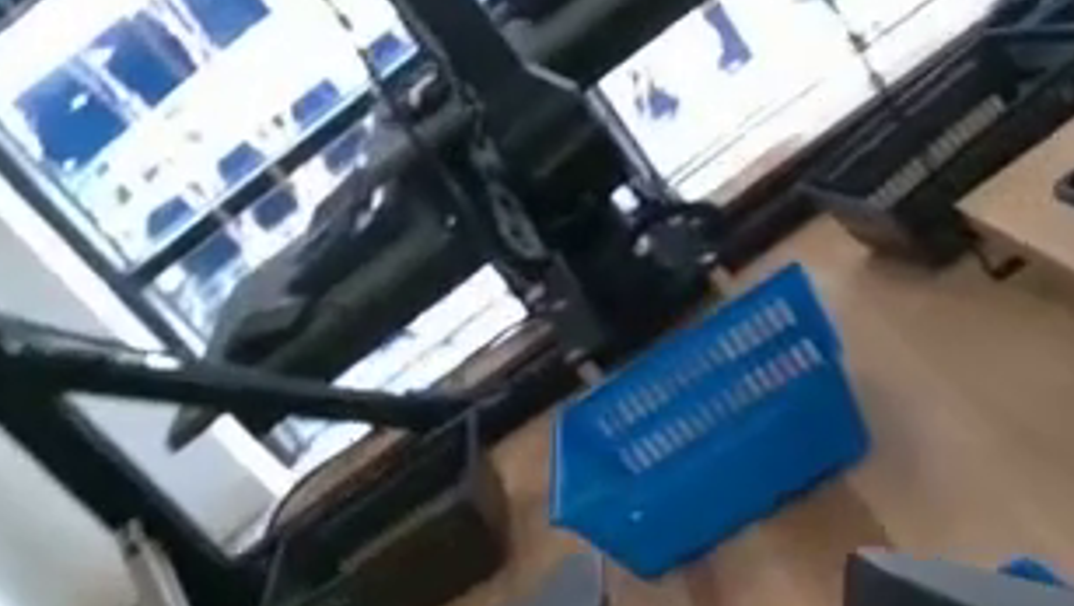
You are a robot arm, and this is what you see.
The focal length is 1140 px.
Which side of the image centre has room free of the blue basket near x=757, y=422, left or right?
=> Left
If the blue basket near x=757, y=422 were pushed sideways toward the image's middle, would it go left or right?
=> Left
